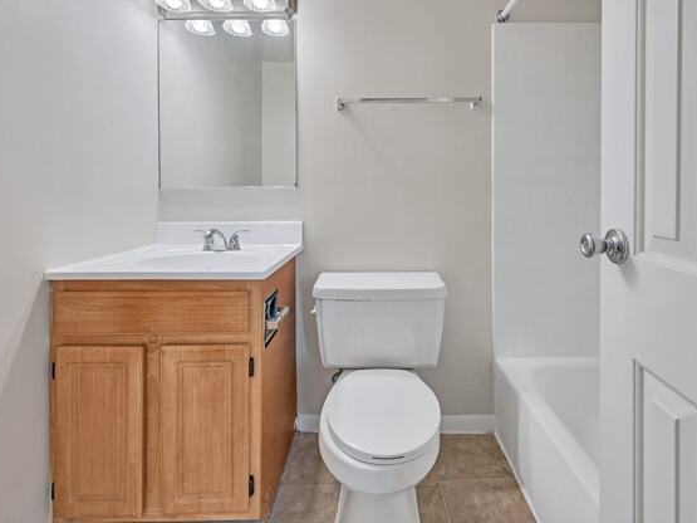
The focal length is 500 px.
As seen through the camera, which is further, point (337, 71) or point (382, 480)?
point (337, 71)

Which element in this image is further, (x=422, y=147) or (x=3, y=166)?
(x=422, y=147)

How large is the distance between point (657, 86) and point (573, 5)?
172 cm

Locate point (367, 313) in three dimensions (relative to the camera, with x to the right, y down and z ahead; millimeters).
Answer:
(70, 191, 1825)

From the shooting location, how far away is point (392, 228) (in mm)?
2154

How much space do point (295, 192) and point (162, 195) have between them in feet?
1.90

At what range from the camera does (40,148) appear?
1440mm

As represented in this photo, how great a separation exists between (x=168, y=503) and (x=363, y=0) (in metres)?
2.01

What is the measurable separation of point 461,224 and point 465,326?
0.45 metres

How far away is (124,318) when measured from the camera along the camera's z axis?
1.46 metres

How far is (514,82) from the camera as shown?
2.08 meters

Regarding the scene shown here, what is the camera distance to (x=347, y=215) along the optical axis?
2.16 meters

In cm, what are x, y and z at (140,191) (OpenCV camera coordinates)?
(-83, -28, 203)

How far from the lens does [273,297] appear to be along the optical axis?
66.1 inches

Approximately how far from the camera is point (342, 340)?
6.06 ft

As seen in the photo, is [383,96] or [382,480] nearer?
[382,480]

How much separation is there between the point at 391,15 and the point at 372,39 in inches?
5.0

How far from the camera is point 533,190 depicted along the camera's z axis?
6.88 feet

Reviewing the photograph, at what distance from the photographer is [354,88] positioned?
2.14 metres

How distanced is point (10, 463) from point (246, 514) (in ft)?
2.06

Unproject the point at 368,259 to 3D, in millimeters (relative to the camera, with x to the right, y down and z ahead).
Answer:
(88, -8, 2164)
